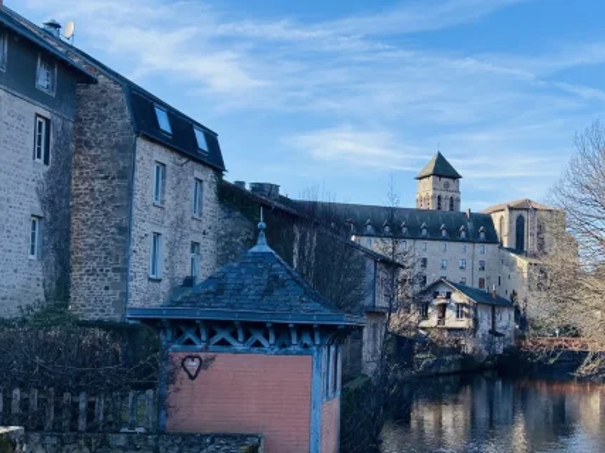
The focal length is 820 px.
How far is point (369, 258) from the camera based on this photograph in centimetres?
2923

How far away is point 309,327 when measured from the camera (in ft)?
33.9

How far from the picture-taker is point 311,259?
25.5 m

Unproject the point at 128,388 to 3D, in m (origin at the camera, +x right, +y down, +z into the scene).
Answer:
(-2.42, 2.26, 11.60)

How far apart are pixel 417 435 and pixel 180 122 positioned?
11364 mm

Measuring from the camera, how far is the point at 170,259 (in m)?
23.6

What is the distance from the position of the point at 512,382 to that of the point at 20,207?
30632mm

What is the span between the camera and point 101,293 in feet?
69.2

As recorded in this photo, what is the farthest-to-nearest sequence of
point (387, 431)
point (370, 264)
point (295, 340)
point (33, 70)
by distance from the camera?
point (370, 264) → point (387, 431) → point (33, 70) → point (295, 340)

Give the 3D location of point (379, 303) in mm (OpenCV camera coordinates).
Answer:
(2913, 2940, 31013)

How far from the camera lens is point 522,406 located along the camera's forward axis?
3038cm

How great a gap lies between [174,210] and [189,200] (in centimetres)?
94

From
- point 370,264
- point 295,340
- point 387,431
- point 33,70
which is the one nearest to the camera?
point 295,340

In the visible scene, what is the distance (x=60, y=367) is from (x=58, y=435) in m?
1.34

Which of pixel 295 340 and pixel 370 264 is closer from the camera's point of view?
pixel 295 340

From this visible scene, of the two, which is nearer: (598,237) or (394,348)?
(598,237)

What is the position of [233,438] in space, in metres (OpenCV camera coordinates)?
(-0.84, 2.58, 10.05)

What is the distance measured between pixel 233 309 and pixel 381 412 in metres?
10.6

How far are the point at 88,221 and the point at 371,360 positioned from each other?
1230 cm

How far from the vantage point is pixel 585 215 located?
23078 millimetres

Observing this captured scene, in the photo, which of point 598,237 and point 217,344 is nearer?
point 217,344

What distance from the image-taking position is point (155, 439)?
10.1 m

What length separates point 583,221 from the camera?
2313 cm
